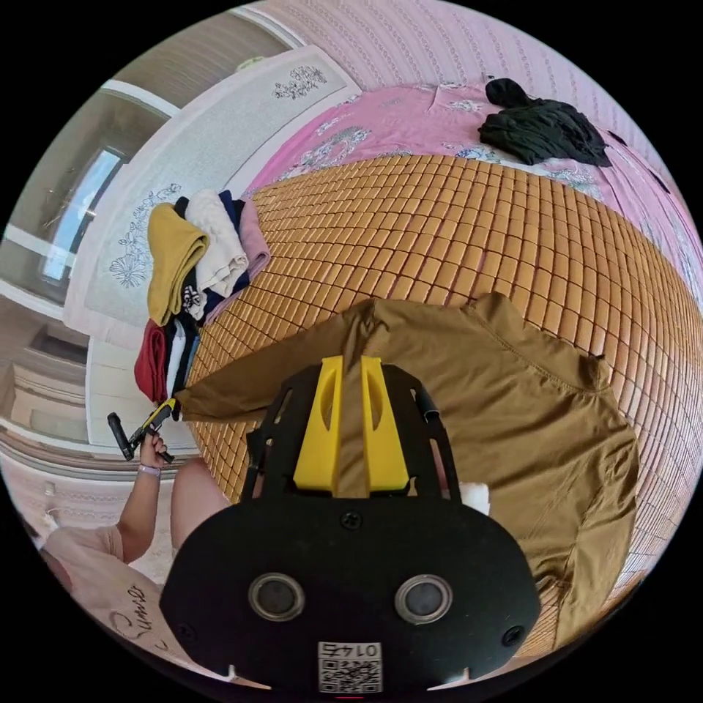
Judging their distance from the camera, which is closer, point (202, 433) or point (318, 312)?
point (318, 312)

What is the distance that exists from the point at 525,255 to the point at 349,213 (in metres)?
0.292

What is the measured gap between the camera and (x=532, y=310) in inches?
6.81

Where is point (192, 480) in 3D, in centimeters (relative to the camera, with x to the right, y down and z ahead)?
(-36.6, 28.1, 33.3)

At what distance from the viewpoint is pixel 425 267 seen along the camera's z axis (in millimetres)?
236

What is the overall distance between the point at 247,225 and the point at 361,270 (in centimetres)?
35.7

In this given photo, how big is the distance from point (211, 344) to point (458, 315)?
0.525 metres

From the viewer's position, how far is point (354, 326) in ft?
0.848

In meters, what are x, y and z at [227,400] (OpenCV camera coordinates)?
(-0.238, 0.082, 0.343)

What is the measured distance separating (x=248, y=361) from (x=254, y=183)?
74.3 cm

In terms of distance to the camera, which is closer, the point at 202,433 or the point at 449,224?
the point at 449,224

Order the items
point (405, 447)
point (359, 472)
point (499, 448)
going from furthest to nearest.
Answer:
point (359, 472) > point (499, 448) > point (405, 447)

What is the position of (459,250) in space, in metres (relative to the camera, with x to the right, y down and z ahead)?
(0.137, -0.136, 0.221)

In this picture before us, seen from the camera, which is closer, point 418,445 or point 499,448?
point 418,445

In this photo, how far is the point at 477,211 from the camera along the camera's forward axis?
0.219 m

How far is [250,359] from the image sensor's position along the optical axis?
33.2cm

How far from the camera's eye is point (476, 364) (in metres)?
0.193

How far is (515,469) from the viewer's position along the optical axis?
15.5 cm

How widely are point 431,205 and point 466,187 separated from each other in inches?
2.98

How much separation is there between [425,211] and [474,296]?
15.9 centimetres

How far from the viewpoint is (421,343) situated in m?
0.221

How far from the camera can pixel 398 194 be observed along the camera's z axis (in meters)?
0.283

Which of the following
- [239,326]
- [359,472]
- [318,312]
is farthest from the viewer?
[239,326]
